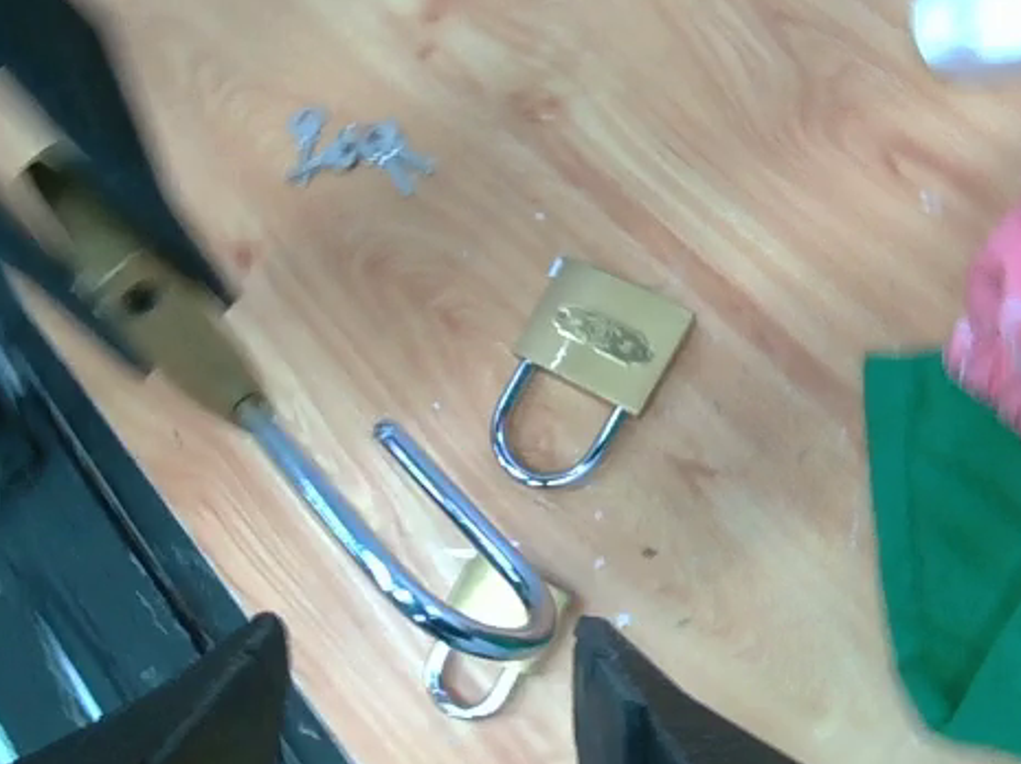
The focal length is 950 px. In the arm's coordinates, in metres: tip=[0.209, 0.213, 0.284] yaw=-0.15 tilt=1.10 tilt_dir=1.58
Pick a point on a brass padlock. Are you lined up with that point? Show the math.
Brass padlock: at (604, 334)
Spot straight below the gripper: (648, 689)
Gap right in the picture ≈ -0.011 m
Gap up in the picture ≈ 0.151 m
Picture right, in the arm's axes = (cos(yaw), sin(yaw)) = (cos(-0.15), sin(-0.15)) = (0.989, -0.149)
Picture up, in the arm's axes = (-sin(yaw), cos(yaw)) = (0.149, 0.989)
Move = gap right * picture right + gap up * picture up = -0.011 * (0.989, -0.149) + 0.151 * (0.149, 0.989) = (0.012, 0.151) m
Target = tip + move = (0.209, 0.213) + (0.012, 0.151) = (0.221, 0.364) m
Length of the move = sqrt(0.012^2 + 0.151^2) = 0.151 m
Lined up (within 0.02 m)? 0.151 >= 0.02, so no
